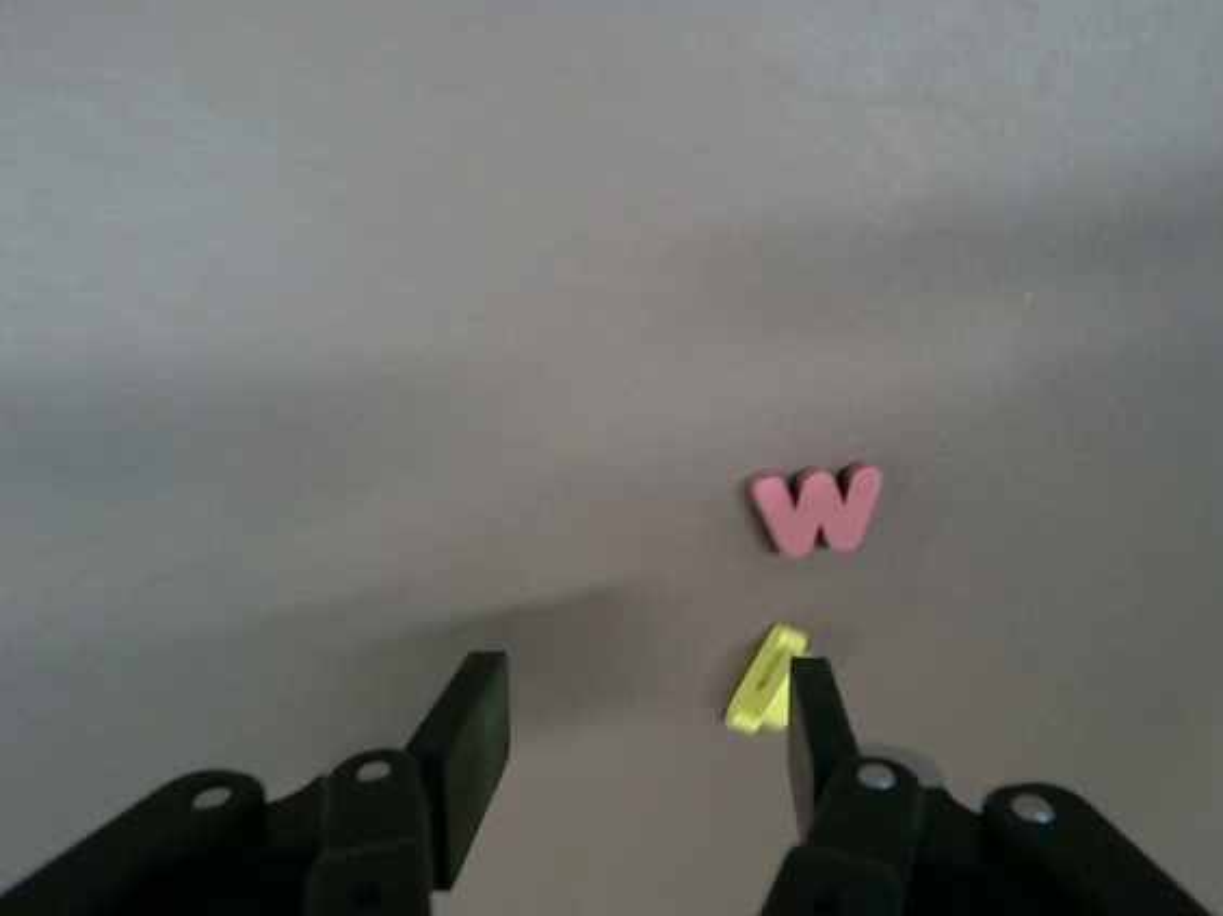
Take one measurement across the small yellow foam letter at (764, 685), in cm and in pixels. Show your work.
Physical size ≈ 3.3 cm
Opposite edges: (752, 733), (780, 624)
Size in the image = sqrt((780 - 752)^2 + (733 - 624)^2) = 113 px
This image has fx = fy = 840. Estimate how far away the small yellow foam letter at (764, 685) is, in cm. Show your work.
Distance = focal length * physical size / size in the image = 840 * 3.3 / 113 = 24.5 cm
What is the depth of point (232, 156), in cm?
20.3
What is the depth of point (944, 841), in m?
0.109
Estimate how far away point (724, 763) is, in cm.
25.5
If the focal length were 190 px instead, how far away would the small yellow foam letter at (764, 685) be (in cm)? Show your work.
Distance = focal length * physical size / size in the image = 190 * 3.3 / 113 = 5.5 cm
